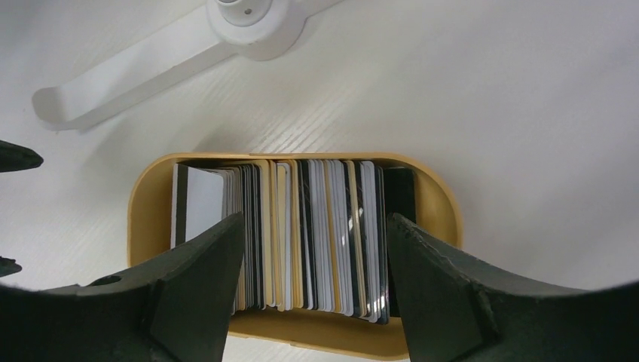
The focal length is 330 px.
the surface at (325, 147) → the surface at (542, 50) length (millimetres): 131
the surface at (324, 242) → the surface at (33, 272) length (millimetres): 273
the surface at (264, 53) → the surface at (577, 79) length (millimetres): 179
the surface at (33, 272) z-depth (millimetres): 280
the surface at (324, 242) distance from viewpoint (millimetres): 181
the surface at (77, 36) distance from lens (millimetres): 264
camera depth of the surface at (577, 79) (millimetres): 171
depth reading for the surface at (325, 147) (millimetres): 210
